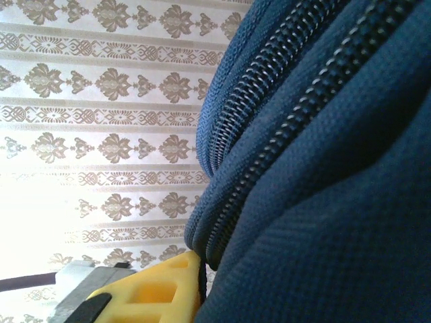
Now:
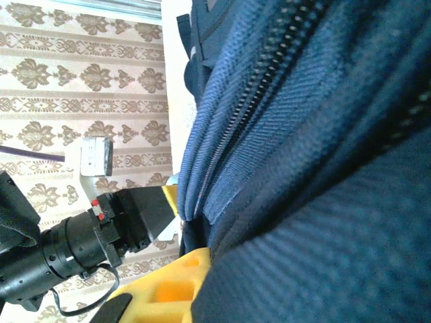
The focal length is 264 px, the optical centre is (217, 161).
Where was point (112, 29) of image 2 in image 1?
out of view
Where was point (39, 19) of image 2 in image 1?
out of view
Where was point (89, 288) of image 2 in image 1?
[152, 240]
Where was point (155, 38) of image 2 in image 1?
out of view
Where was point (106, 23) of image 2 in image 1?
out of view
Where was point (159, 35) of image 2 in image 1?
out of view
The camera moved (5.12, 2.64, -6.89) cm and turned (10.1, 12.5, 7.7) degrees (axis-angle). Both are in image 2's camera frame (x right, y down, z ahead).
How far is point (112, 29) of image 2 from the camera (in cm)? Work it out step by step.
Same point in image 1: out of view, so can't triangulate
Depth ≈ 66.2 cm
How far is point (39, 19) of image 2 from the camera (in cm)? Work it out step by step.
Same point in image 1: out of view, so can't triangulate
Depth ≈ 59.3 cm
